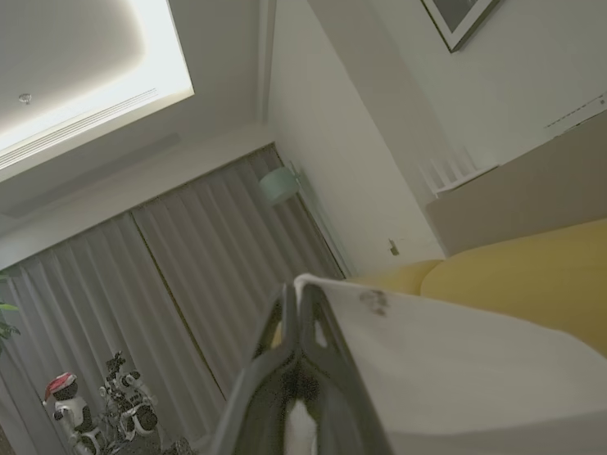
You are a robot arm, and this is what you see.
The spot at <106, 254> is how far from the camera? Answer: 3.45 meters
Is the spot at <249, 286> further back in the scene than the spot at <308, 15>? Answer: yes
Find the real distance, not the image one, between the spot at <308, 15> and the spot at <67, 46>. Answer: 1.32 meters
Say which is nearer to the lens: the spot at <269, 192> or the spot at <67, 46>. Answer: the spot at <67, 46>
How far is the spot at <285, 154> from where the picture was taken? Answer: 3.66 meters
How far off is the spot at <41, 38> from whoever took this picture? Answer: 2.08 meters
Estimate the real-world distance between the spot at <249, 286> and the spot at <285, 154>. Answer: 1.22 meters
